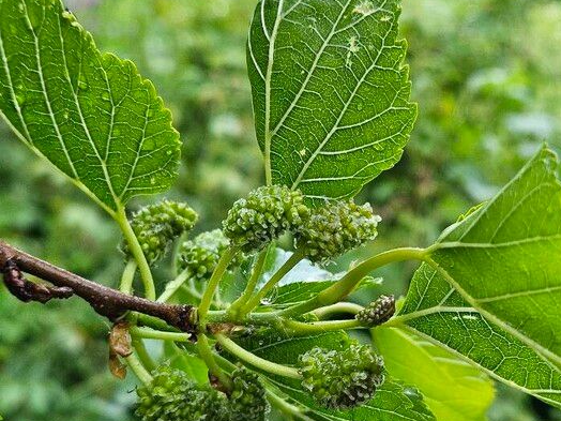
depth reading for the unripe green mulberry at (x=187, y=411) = 25 centimetres
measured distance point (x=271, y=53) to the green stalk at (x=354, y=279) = 5 centimetres
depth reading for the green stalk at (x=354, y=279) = 24 centimetres
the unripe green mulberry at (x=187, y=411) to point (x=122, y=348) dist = 2 centimetres
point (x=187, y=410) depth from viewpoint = 25 centimetres
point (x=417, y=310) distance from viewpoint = 25 centimetres
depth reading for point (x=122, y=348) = 25 centimetres
